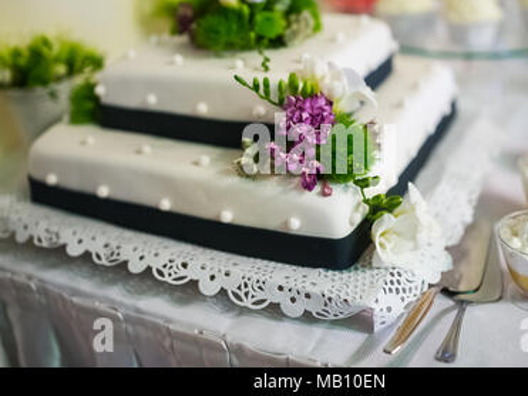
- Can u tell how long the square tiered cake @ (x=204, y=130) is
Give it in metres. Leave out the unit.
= 0.370
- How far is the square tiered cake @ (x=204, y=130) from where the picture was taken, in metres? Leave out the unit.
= 0.870
